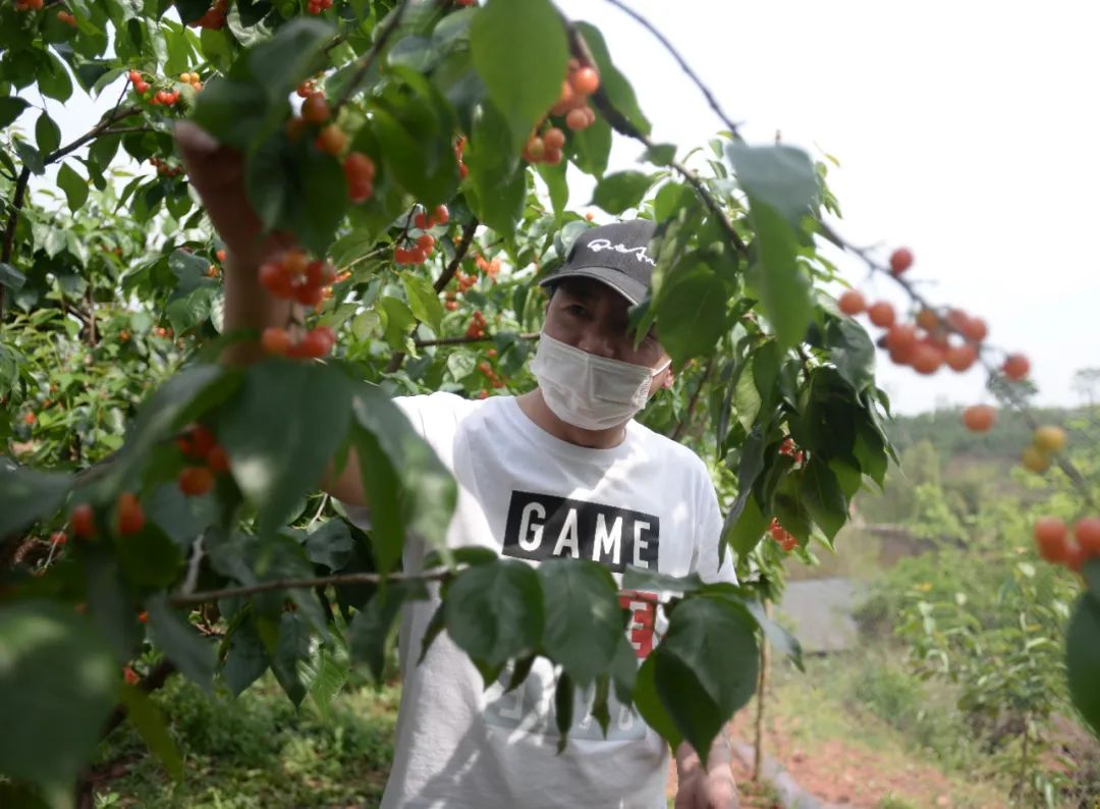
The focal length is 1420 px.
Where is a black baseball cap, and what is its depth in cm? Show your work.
Position in the image: (612, 258)
Opposite edges: (539, 282), (648, 252)
Apparent span = √((648 - 539)² + (282 - 252)²) = 113 px
Actual span ≈ 13.8 cm
Distance = focal length · actual span / apparent span = 1420 · 13.8 / 113 = 173.4 cm
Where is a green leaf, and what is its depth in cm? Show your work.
Position in the image: (407, 472)
Opposite edges: (372, 386), (431, 545)
Apparent span = √((431 - 372)² + (545 - 386)²) = 170 px
Actual span ≈ 9.7 cm
Distance = focal length · actual span / apparent span = 1420 · 9.7 / 170 = 81.0 cm
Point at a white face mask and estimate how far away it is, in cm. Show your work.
Position in the image: (590, 385)
Opposite edges: (532, 368), (647, 400)
Apparent span = √((647 - 532)² + (400 - 368)²) = 119 px
Actual span ≈ 14.8 cm
Distance = focal length · actual span / apparent span = 1420 · 14.8 / 119 = 176.6 cm
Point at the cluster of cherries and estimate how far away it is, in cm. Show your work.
Position in the image: (332, 141)
Opposite edges: (297, 91), (371, 196)
Apparent span = √((371 - 297)² + (196 - 91)²) = 128 px
Actual span ≈ 8.4 cm
Distance = focal length · actual span / apparent span = 1420 · 8.4 / 128 = 93.2 cm
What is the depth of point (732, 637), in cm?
94.6
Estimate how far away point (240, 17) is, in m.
1.73
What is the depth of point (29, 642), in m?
0.74
